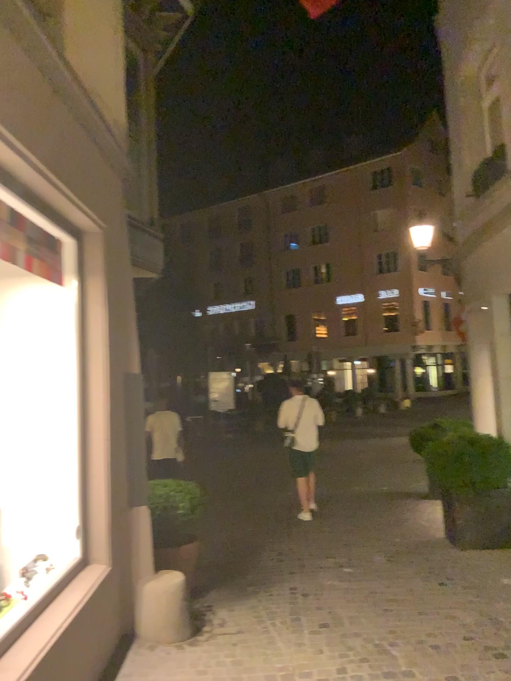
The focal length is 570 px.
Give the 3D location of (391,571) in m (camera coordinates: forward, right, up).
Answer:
(4.93, 1.19, -2.07)

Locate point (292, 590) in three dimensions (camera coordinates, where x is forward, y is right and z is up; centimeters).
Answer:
(467, 32, -212)

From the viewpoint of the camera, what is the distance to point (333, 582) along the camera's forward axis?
15.7ft

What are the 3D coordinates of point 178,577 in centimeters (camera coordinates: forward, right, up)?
(408, -55, -175)

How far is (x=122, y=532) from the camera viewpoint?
4.00 m

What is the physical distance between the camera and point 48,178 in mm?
2863

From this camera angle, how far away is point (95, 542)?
3758 mm

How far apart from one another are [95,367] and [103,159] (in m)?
1.38

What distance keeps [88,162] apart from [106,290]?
36.7 inches

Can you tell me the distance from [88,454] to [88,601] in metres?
0.96

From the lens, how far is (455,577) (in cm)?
477

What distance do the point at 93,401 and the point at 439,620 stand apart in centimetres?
287

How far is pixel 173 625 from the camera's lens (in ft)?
12.9

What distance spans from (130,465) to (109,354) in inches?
33.3

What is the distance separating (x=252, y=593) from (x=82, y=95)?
154 inches

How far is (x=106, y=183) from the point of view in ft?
12.3

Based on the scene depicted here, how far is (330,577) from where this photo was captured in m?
4.88

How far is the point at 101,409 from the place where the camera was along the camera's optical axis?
3.93 metres
